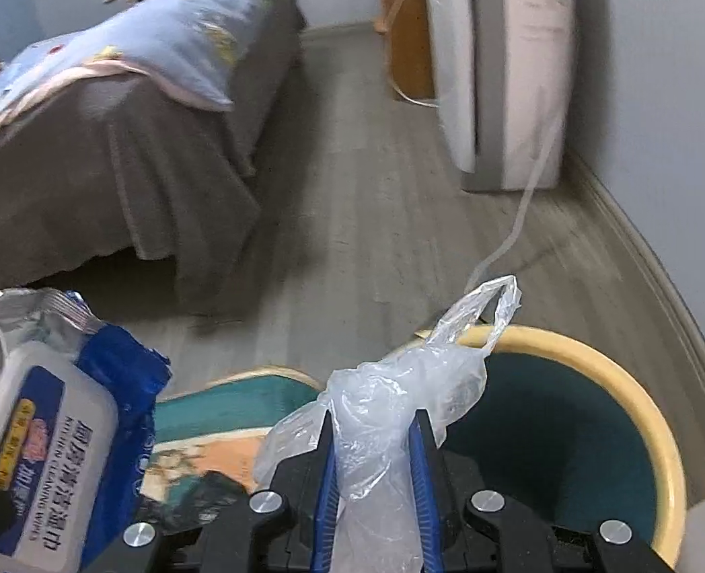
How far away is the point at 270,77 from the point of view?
1.28 m

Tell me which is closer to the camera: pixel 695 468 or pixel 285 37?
pixel 695 468

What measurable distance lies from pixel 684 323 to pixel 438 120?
3.147ft

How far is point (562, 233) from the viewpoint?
30.28 inches

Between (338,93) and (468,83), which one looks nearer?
(468,83)

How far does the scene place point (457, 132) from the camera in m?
0.88

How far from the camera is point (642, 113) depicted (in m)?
0.54

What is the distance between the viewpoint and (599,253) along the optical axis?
709mm

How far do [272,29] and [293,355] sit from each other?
4.090 ft

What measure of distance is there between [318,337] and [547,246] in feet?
1.54

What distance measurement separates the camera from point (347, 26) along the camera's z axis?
8.587 ft

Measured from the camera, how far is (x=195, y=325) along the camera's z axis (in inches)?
29.60

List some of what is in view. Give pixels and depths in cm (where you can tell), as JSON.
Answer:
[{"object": "crumpled clear plastic bag", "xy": [383, 424]}, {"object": "white air purifier", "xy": [504, 60], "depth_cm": 68.2}, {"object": "bed", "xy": [114, 141], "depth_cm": 55.6}, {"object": "black bag", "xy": [201, 498], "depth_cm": 24.8}]

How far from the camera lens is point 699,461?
39.2 cm

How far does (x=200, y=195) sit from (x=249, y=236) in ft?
0.69

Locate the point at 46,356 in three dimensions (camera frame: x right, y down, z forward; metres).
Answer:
(-0.125, 0.024, 0.132)

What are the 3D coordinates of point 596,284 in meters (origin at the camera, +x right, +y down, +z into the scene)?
(0.439, -0.013, 0.658)

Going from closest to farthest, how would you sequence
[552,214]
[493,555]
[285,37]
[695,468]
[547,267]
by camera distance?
[493,555] → [695,468] → [547,267] → [552,214] → [285,37]
